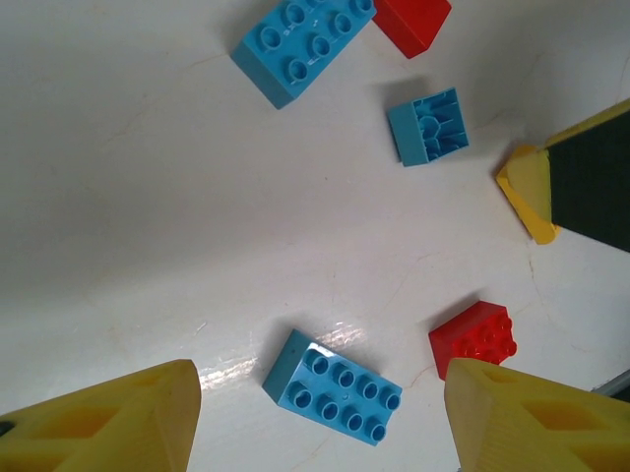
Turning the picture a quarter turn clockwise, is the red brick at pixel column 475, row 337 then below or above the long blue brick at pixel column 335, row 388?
below
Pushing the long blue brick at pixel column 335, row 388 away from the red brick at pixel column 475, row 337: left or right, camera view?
left
